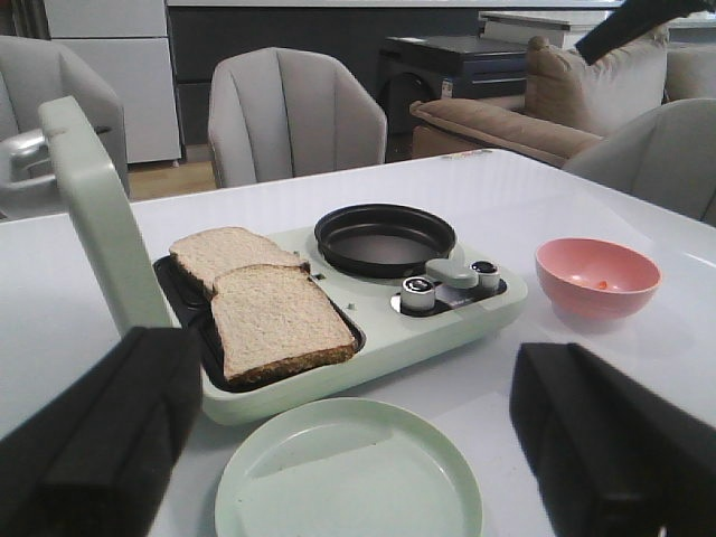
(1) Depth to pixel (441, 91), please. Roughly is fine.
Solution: Estimated at 2.22 m.
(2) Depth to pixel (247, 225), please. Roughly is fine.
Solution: Estimated at 0.83 m.
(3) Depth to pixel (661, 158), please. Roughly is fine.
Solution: Estimated at 1.06 m.
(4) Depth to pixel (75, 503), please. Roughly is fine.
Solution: Estimated at 0.07 m.
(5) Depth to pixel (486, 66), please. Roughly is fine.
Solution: Estimated at 2.17 m.
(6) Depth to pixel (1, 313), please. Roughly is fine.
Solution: Estimated at 0.60 m.
